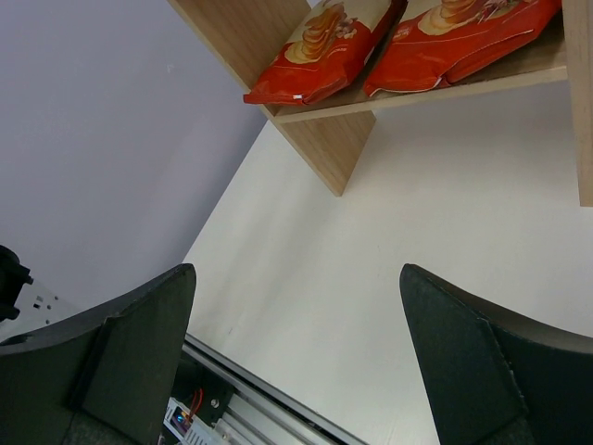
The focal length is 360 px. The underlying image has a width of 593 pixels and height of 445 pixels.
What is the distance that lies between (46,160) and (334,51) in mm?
616

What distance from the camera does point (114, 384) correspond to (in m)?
0.086

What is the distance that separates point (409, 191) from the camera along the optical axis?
61.1 centimetres

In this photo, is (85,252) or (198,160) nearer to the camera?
(85,252)

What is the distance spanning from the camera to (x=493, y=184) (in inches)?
20.82

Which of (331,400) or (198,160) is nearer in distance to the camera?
(331,400)

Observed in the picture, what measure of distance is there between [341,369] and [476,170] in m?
0.363

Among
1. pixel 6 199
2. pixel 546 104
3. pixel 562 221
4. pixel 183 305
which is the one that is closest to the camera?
pixel 183 305

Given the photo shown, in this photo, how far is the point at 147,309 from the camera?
0.105 meters

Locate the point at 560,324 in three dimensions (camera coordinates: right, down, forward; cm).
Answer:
(28.4, 10.8, 39.2)

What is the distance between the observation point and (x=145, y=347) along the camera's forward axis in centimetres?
10.3

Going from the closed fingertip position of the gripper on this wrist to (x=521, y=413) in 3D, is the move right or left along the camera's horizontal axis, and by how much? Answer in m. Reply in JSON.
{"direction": "right", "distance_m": 0.045}

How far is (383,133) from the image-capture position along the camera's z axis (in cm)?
72.6

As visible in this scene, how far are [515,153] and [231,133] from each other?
2.334ft

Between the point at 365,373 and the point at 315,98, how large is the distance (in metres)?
0.363

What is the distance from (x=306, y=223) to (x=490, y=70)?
1.406 ft

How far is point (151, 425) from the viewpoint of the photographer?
0.108m

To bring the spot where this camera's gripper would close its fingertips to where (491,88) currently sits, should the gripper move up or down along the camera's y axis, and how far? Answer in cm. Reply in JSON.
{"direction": "up", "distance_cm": 15.4}

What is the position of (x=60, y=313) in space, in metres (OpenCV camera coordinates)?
(-0.297, 0.108, 0.444)

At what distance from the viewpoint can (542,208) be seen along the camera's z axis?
0.471 meters

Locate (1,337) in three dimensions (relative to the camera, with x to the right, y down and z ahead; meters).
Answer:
(-0.325, 0.121, 0.391)

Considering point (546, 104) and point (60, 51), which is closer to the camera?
point (546, 104)

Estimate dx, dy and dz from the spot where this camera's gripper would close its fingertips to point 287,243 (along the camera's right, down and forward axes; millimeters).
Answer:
(-23, 14, 565)

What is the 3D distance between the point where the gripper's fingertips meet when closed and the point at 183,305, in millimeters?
45

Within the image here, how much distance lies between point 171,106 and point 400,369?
76.6 centimetres

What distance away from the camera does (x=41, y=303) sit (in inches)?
16.92

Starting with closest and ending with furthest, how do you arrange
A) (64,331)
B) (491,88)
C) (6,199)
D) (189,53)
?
(64,331) < (491,88) < (6,199) < (189,53)
